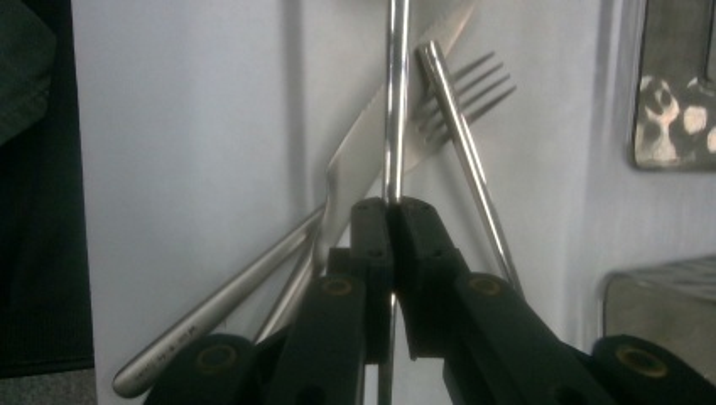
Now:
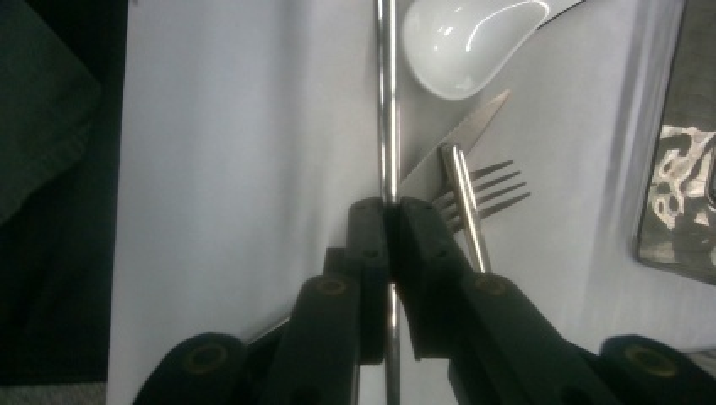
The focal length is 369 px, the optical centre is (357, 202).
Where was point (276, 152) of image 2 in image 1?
[246, 71]
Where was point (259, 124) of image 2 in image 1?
[224, 41]
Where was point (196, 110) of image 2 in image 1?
[155, 30]
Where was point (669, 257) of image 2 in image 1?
[667, 154]
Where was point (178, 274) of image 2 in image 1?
[155, 208]
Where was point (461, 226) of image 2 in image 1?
[450, 137]
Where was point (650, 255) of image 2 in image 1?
[648, 158]
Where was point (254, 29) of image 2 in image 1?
out of view
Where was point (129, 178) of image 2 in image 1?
[90, 107]
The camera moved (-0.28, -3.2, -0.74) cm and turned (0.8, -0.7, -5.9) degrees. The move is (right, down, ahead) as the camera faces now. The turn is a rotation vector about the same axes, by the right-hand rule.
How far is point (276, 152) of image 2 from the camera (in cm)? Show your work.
Same point in image 1: (246, 71)
Lens distortion: small
With the camera's turn undone = (246, 71) rotated by (-0.8, 0.7, 5.9) degrees = (265, 67)
Parallax in y = 67 - 152 = -85 px
Pixels from centre = 67 - 202 = -135 px
Depth = (focal length * move down - pixels from centre * move ahead) / parallax = (369 * (-3.2) - (-135) * (-0.74)) / (-85) = (-1180.8 - 99.9) / (-85) = -1280.7 / (-85) = 15.1 cm
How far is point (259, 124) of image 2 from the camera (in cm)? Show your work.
Same point in image 1: (224, 41)
Lens distortion: small
With the camera's turn undone = (224, 41) rotated by (-0.8, 0.7, 5.9) degrees = (247, 35)
Parallax in y = 35 - 124 = -89 px
Pixels from centre = 35 - 202 = -167 px
Depth = (focal length * move down - pixels from centre * move ahead) / parallax = (369 * (-3.2) - (-167) * (-0.74)) / (-89) = (-1180.8 - 123.58) / (-89) = -1304.38 / (-89) = 14.7 cm
